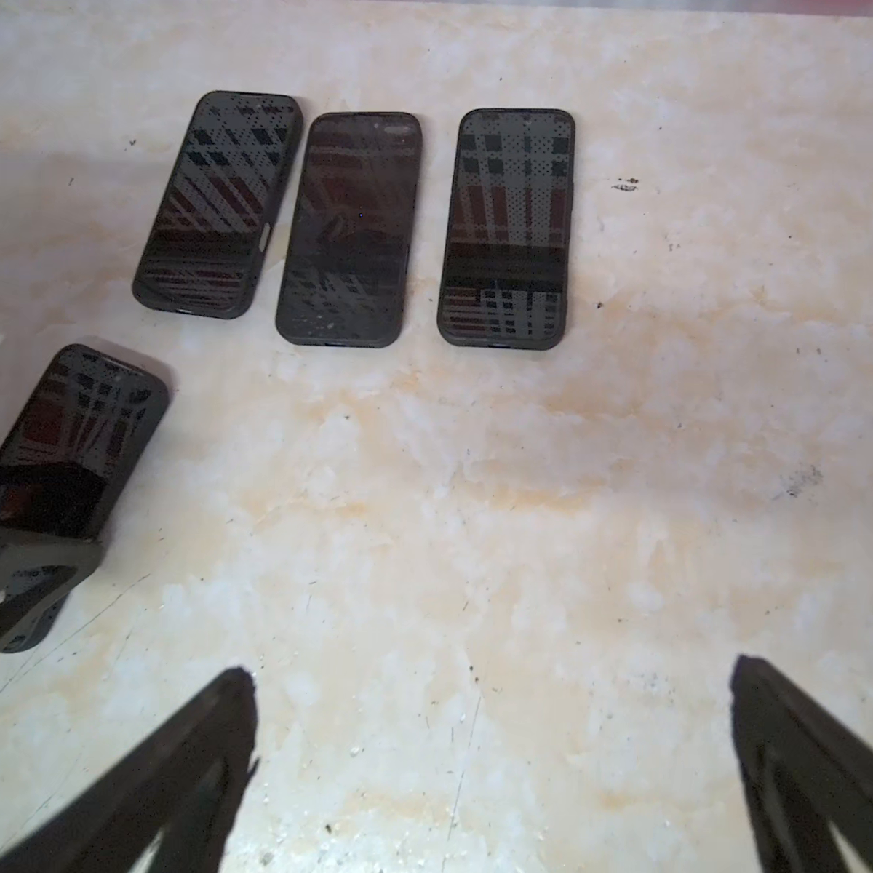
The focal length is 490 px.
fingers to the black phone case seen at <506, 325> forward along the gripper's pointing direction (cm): 20.8
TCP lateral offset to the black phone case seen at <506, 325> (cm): right: 1.0
